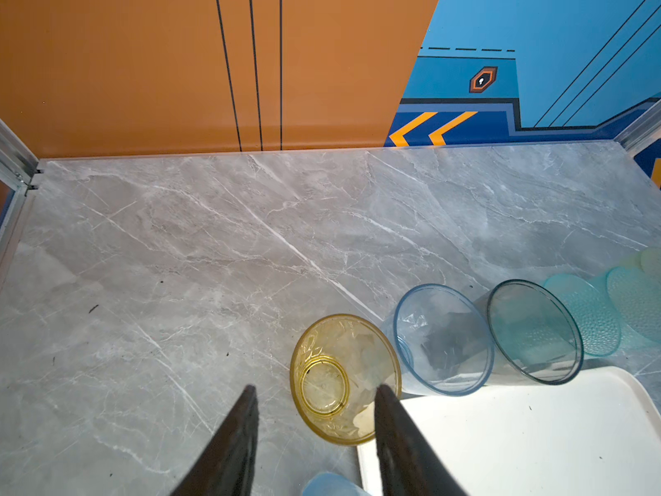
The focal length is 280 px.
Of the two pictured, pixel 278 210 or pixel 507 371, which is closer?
pixel 507 371

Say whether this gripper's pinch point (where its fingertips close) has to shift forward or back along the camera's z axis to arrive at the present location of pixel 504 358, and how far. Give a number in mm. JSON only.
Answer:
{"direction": "forward", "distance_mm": 142}

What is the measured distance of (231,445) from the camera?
0.068 meters

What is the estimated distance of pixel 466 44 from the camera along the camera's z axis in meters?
0.419

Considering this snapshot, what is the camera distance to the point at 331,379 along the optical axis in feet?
1.088

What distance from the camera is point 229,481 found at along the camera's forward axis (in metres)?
0.064

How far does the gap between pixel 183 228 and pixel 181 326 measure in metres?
0.133

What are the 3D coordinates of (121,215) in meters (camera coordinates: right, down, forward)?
(-0.301, -0.044, 0.384)

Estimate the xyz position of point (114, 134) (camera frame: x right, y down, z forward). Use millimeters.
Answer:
(-344, -168, 422)

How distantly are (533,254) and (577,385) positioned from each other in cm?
18.0

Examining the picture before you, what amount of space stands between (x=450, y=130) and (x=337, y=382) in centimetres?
48.7

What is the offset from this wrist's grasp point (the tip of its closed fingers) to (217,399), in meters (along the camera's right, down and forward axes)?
(-0.121, 0.108, 0.211)

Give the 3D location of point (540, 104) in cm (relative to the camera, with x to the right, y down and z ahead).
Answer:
(40.1, -25.8, 54.8)

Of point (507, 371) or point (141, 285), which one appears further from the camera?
point (141, 285)

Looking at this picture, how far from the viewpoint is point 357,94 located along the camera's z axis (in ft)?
1.481

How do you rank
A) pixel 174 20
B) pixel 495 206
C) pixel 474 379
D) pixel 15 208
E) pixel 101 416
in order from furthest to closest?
pixel 495 206
pixel 15 208
pixel 174 20
pixel 101 416
pixel 474 379

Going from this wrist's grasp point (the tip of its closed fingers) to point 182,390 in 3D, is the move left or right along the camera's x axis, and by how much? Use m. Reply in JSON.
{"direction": "left", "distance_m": 0.160}

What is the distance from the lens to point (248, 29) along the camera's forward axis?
1.125 feet

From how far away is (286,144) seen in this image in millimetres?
507

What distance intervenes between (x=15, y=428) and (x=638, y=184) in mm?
1028

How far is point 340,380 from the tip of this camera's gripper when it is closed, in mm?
256

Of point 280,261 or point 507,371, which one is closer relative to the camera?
point 507,371

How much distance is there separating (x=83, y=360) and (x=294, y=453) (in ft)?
0.834

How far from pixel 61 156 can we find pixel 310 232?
430 mm

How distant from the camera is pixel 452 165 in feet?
1.740

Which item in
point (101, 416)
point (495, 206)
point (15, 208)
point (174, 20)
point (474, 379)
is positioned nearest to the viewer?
point (474, 379)

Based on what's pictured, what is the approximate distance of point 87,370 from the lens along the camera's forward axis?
0.298 meters
